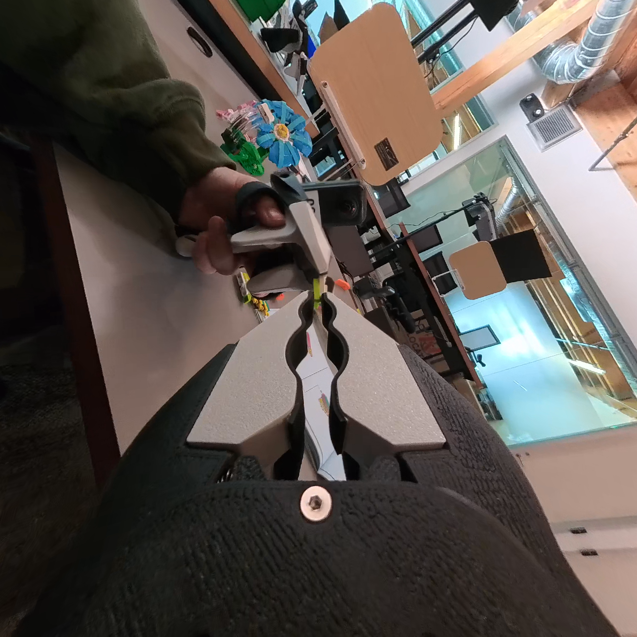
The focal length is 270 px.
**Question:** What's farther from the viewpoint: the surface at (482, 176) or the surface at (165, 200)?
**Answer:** the surface at (482, 176)

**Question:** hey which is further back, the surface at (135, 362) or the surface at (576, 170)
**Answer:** the surface at (576, 170)

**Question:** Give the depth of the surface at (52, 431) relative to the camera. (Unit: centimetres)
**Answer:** 62 cm

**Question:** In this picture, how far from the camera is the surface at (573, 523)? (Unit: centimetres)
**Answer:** 317 cm

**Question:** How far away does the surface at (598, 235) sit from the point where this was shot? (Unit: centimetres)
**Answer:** 305 cm

